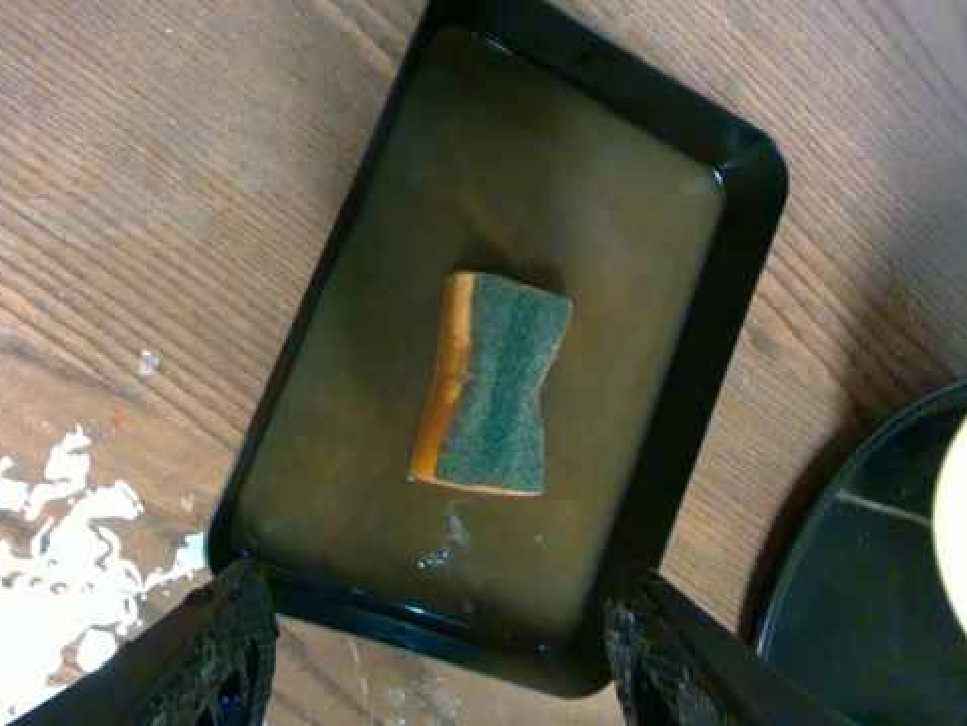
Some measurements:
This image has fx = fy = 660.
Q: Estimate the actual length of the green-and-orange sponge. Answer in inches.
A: 3.6 in.
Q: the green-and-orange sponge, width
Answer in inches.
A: 1.9 in.
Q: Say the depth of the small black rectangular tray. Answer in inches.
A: 12.7 in.
